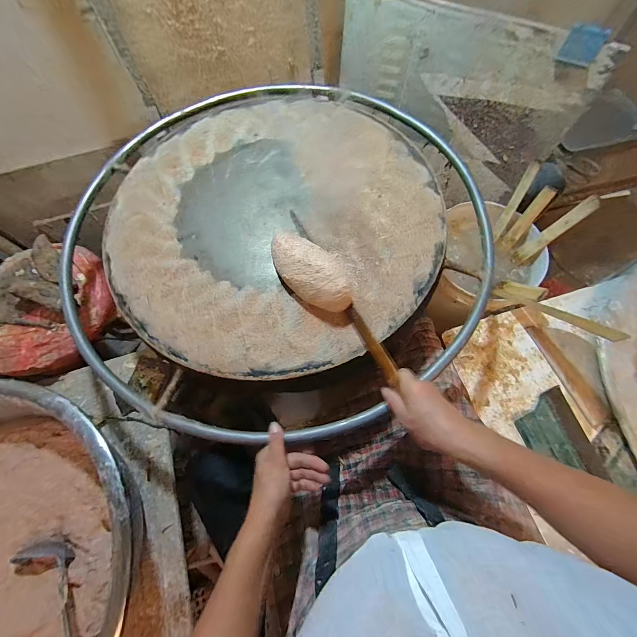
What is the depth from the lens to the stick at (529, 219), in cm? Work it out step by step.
Opposite edges: (551, 188), (505, 247)
Real span across the line of sight ≈ 18.9 cm
Span in pixels = √((551 − 505)² + (247 − 188)²) = 75 px
Focal length ≈ 290 px
Depth = focal length × real span / span in pixels = 290 × 18.9 / 75 = 73.1 cm
